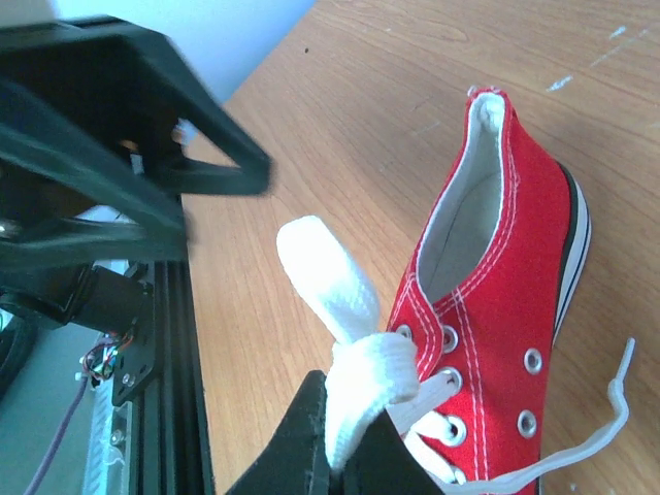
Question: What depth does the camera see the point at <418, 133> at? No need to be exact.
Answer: Looking through the camera, the point at <418, 133> is about 29 centimeters away.

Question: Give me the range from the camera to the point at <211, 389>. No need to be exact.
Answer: The point at <211, 389> appears at a camera distance of 31 centimeters.

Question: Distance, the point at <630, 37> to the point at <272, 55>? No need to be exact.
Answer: The vector from the point at <630, 37> to the point at <272, 55> has a length of 45 centimeters.

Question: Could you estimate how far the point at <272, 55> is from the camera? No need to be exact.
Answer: The point at <272, 55> lies at roughly 56 centimeters from the camera.

